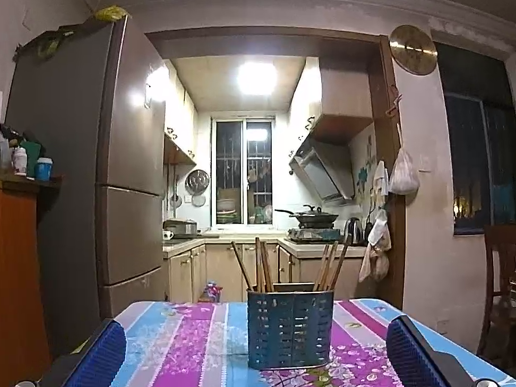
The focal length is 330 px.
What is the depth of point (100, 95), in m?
1.048
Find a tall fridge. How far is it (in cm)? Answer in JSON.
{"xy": [85, 101], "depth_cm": 105.5}
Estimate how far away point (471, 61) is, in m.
1.827
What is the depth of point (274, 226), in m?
3.972
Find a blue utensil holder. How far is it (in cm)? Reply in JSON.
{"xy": [289, 326], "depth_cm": 52.5}
